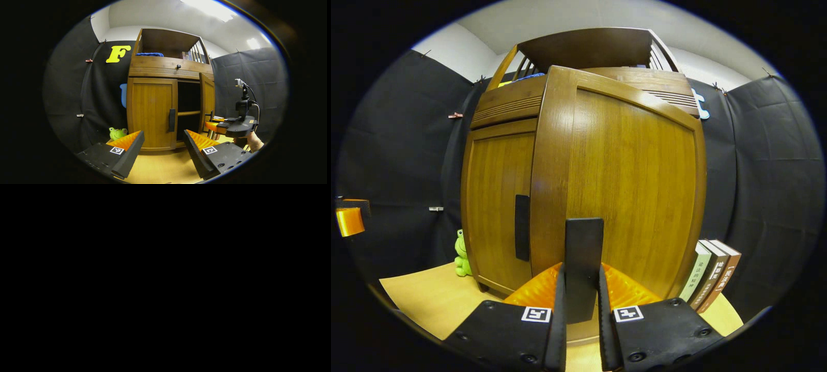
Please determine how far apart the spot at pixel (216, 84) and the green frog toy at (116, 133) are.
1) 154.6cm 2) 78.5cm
1
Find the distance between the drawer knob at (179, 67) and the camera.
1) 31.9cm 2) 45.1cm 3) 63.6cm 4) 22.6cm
2
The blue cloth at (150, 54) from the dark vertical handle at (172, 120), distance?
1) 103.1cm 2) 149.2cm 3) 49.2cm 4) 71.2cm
3
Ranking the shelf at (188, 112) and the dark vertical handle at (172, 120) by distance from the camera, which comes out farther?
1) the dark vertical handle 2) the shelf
2
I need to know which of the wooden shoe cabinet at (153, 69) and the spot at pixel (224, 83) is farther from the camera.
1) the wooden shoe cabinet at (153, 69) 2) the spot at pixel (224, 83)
2
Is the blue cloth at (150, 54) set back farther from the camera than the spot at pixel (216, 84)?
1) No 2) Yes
1
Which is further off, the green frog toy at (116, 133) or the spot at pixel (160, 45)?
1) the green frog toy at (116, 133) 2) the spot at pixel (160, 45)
2
